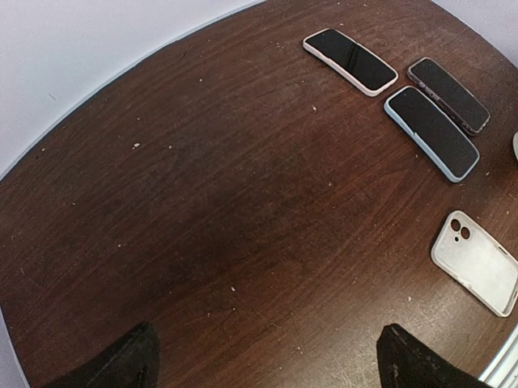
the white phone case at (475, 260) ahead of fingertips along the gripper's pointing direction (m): 0.151
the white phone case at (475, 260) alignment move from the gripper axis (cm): right: 25.7, down: 8.8
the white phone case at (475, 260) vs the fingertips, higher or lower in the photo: higher
